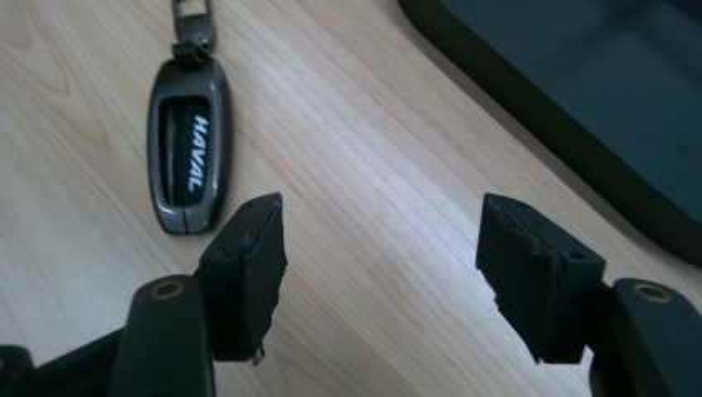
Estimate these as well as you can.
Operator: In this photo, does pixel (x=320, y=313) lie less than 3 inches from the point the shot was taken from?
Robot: No.
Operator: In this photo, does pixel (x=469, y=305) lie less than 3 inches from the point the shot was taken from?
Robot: No.
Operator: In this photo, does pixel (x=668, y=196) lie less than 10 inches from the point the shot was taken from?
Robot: Yes.
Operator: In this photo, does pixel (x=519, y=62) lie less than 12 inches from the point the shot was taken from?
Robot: Yes.
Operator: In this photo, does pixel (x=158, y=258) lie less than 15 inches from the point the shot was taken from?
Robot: Yes.
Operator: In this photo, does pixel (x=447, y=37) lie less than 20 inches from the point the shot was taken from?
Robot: Yes.
